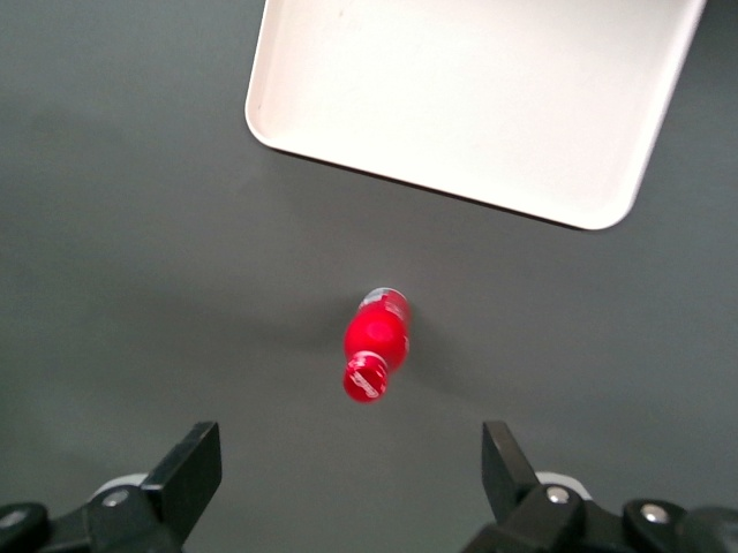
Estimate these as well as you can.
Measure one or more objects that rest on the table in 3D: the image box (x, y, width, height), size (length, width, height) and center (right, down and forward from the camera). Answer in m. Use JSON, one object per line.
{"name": "red bottle", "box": [344, 288, 67, 114], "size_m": [0.048, 0.041, 0.181], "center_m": [0.009, 0.044, 0.371]}

